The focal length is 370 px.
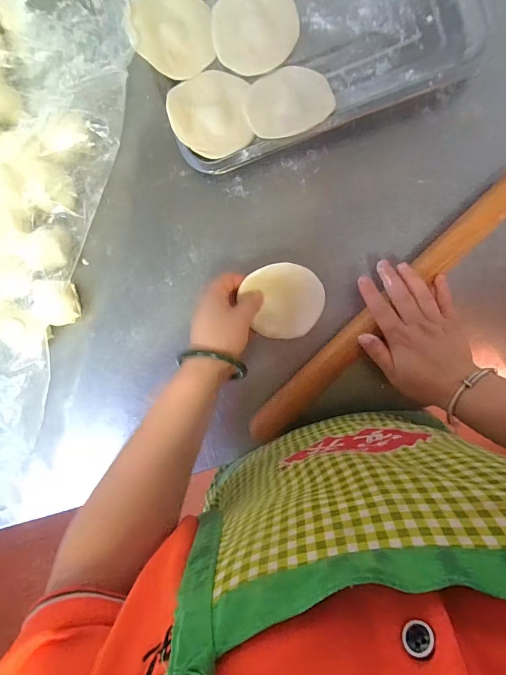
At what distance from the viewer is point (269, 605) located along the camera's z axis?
149 millimetres

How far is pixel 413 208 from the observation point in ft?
1.35

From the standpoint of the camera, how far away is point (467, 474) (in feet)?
0.67

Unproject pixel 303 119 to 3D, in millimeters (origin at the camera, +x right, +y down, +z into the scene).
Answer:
(54, -231, 388)

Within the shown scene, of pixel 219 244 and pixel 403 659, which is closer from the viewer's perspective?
pixel 403 659

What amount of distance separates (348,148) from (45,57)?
360 millimetres

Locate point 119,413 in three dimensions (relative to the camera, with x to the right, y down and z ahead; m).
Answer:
(-0.163, 0.094, 0.448)

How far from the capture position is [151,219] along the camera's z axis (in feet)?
1.42

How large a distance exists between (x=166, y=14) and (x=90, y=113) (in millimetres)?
136

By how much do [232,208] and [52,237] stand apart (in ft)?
0.66

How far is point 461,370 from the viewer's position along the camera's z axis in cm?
34.8

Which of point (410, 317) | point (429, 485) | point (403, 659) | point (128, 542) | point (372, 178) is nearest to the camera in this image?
point (403, 659)

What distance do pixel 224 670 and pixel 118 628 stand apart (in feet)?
0.28

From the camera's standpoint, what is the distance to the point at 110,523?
0.27 m

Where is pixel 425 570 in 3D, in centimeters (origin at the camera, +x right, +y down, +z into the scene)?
(6.7, 9.0, 14.2)

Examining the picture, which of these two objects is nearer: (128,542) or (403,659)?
(403,659)

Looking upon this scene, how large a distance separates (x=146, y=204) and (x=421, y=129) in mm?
326

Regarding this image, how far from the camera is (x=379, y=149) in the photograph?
0.41m

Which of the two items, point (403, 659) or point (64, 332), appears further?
point (64, 332)

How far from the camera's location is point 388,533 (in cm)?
16.8

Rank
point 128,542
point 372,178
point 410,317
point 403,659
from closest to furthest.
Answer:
point 403,659 → point 128,542 → point 410,317 → point 372,178

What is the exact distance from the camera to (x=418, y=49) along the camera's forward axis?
1.277ft

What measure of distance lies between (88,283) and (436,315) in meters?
0.39
